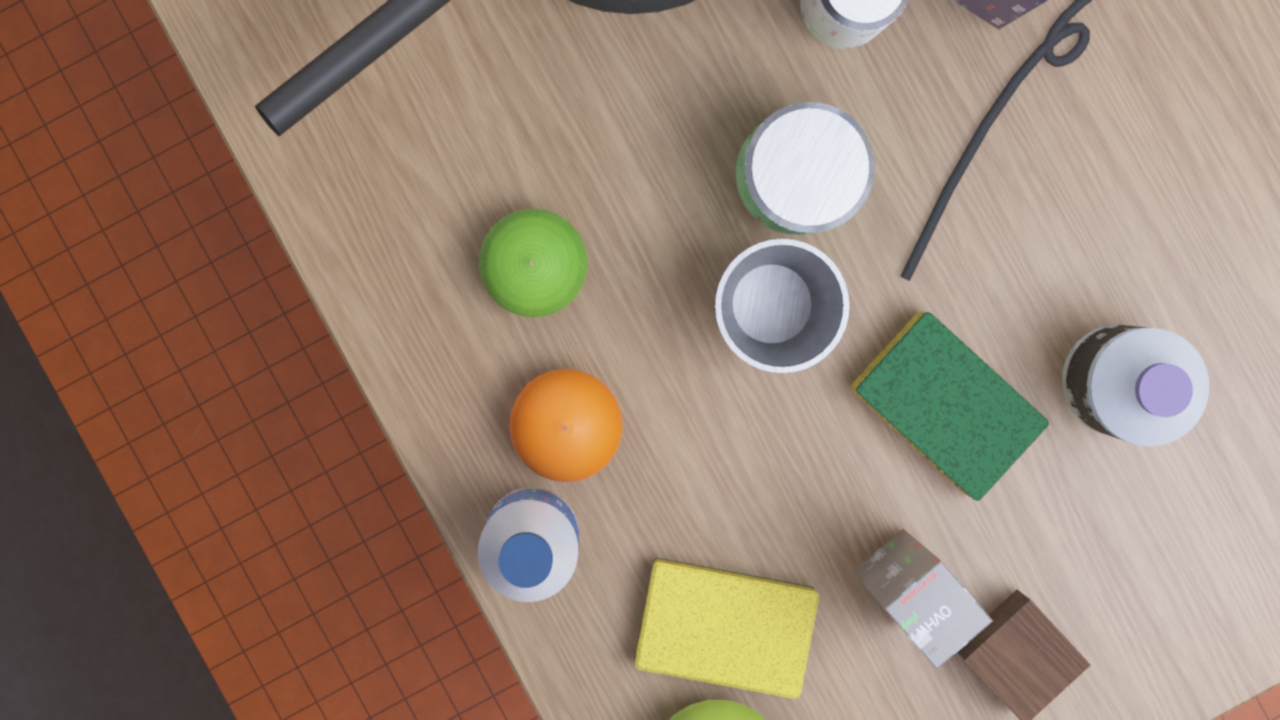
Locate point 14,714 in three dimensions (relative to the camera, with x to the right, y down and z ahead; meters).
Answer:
(-0.404, 0.229, 1.752)

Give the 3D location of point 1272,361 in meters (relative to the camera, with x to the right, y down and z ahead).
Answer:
(0.386, 0.001, 1.655)

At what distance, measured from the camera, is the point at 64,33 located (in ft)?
7.76

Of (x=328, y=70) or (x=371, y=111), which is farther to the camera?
(x=371, y=111)

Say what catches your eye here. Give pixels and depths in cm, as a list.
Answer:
- bottle (529,544): 149.5 cm

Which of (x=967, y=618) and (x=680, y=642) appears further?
(x=680, y=642)

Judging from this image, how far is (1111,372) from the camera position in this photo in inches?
60.76

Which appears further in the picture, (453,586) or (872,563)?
(453,586)

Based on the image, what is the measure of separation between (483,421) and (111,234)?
2.704 feet

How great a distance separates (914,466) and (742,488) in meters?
0.11

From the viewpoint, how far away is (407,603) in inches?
93.95

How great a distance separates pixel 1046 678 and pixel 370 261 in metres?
0.48

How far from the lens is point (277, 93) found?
1.50m

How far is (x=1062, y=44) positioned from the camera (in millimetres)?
1646

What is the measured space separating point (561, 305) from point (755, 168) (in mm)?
152

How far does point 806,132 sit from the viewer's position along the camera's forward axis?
60.46 inches

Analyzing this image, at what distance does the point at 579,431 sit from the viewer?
158.8cm

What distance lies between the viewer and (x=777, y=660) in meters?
1.63
